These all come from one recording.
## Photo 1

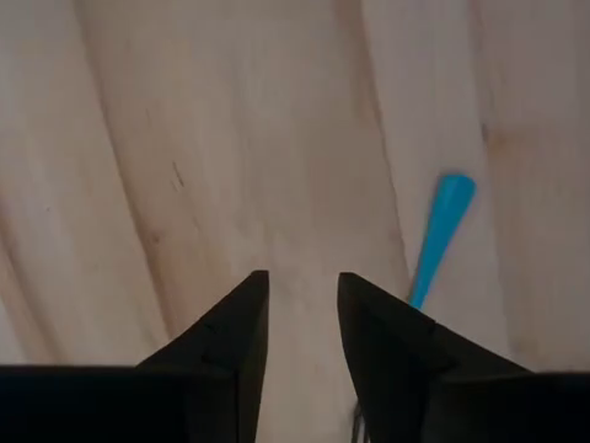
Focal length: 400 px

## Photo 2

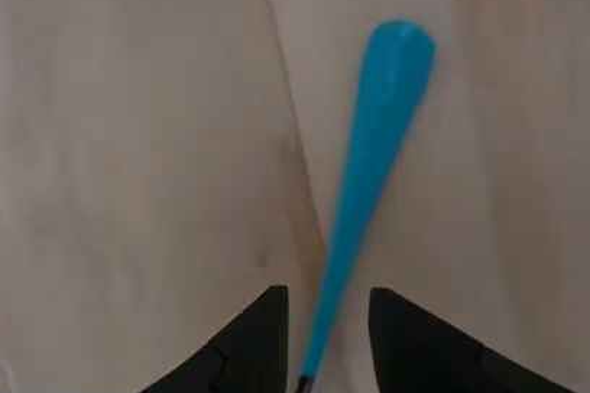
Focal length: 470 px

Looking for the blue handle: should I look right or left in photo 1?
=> right
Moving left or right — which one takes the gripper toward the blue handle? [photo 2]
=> right
